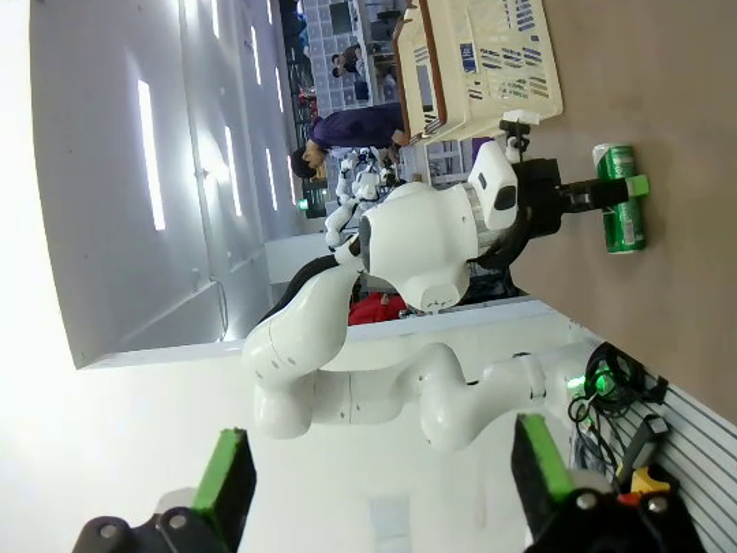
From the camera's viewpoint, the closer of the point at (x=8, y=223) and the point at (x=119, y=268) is the point at (x=8, y=223).
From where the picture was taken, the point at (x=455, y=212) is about 0.52 metres away.
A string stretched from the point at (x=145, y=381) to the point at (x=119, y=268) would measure 0.88 metres.
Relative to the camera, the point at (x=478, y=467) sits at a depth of 2.03 metres.
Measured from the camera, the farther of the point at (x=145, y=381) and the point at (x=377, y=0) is the point at (x=377, y=0).
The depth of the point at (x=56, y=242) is 1.94 metres.
